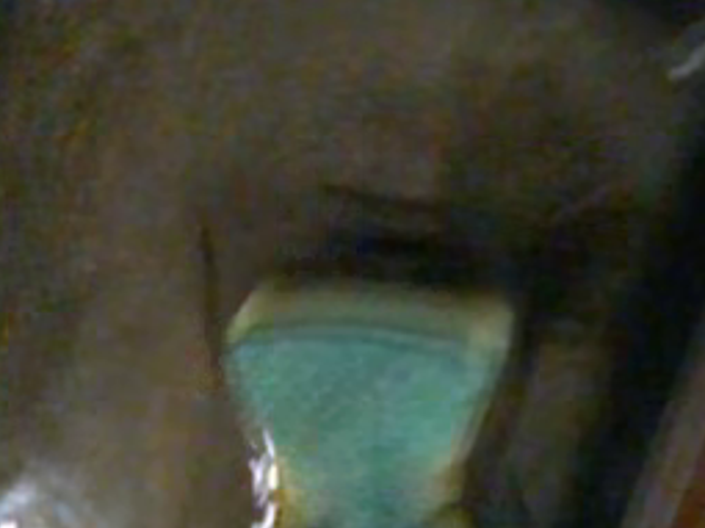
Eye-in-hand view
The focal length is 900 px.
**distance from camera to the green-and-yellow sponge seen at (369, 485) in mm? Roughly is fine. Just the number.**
189

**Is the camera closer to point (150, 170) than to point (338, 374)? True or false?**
False

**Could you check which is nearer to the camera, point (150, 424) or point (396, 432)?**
point (396, 432)

